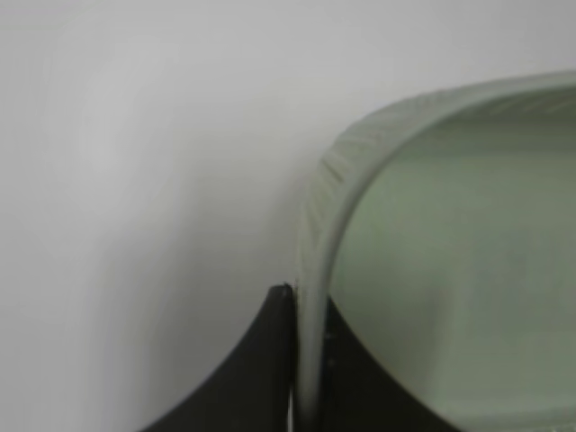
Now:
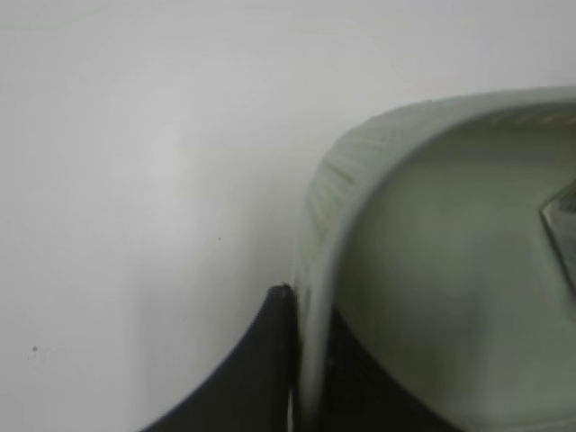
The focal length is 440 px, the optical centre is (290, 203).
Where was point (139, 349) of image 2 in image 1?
[103, 322]
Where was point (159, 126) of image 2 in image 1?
[153, 125]
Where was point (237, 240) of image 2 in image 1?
[207, 238]
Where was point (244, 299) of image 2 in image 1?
[205, 290]
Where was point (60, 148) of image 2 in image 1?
[56, 130]
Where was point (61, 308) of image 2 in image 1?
[35, 276]
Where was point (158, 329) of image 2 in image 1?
[123, 307]
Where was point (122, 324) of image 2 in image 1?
[91, 298]
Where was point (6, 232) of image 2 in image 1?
out of view
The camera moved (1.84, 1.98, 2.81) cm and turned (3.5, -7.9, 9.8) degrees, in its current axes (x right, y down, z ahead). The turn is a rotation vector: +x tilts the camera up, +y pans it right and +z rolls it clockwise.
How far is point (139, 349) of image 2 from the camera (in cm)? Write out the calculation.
Match in image 1: (103, 322)
Lens distortion: small
With the camera's turn undone = (103, 322) rotated by (-3.5, 7.9, -9.8) degrees = (192, 370)
Shift in x = 192 - 139 = 53 px
Pixels from centre = 192 - 290 = -98 px
Depth = (focal length × move right - pixels from centre × move ahead) / shift = (440 × 1.84 - (-98) × 2.81) / 53 = (809.6 - (-275.38)) / 53 = 1084.98 / 53 = 20.5 cm
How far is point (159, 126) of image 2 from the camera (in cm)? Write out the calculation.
Match in image 1: (153, 125)
Lens distortion: small
With the camera's turn undone = (153, 125) rotated by (-3.5, 7.9, -9.8) degrees = (209, 173)
Shift in x = 209 - 159 = 50 px
Pixels from centre = 209 - 290 = -81 px
Depth = (focal length × move right - pixels from centre × move ahead) / shift = (440 × 1.84 - (-81) × 2.81) / 50 = (809.6 - (-227.61)) / 50 = 1037.21 / 50 = 20.7 cm
